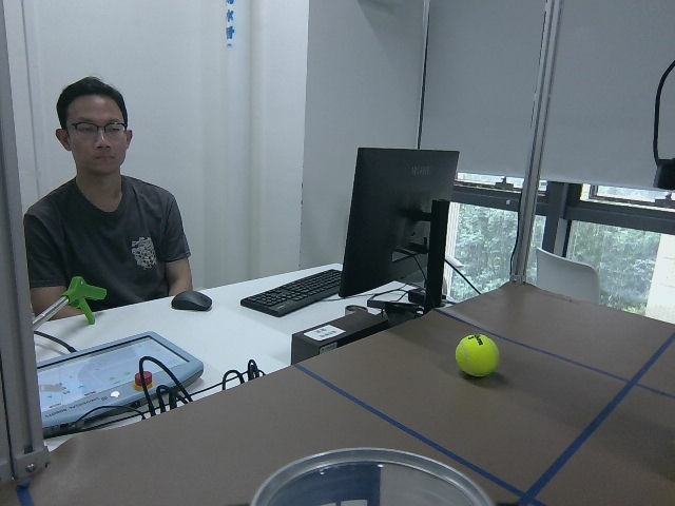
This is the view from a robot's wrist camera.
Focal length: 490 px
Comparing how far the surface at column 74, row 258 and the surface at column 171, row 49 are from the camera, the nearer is the surface at column 74, row 258.
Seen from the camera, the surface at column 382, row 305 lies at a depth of 1.28 metres.
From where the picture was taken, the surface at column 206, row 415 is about 0.64 metres away.
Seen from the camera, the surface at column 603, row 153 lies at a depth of 2.26 metres.
